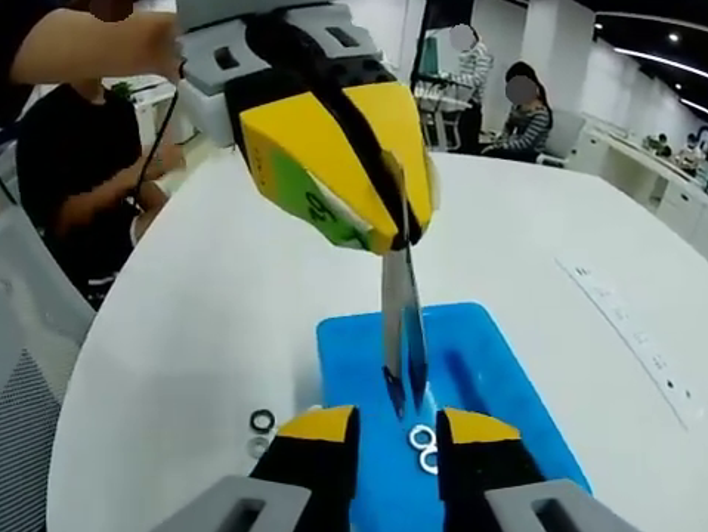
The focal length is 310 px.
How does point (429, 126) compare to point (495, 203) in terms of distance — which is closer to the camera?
point (495, 203)

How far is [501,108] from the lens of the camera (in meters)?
3.56

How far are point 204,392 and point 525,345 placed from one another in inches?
10.96

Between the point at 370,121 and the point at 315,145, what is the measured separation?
0.057ft

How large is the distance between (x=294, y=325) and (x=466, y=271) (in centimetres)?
19.8

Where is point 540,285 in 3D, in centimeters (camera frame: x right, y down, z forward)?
(21.7, 2.3, 31.9)

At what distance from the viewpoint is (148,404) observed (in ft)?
0.62

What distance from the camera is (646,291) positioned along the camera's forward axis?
310mm

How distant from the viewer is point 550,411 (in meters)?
0.19

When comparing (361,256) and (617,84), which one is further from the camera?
(617,84)

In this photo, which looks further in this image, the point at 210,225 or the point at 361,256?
the point at 210,225

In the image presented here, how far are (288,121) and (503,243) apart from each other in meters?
0.39

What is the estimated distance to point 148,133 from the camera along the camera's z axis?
8.763ft

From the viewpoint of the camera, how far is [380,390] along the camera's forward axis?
21.6cm

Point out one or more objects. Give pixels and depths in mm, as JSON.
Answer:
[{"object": "tweezers", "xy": [402, 309], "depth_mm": 87}]

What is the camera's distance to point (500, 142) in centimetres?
184.4

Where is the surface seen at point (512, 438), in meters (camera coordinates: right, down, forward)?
(0.046, 0.053, 0.075)

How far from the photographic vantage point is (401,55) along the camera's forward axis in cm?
365.1
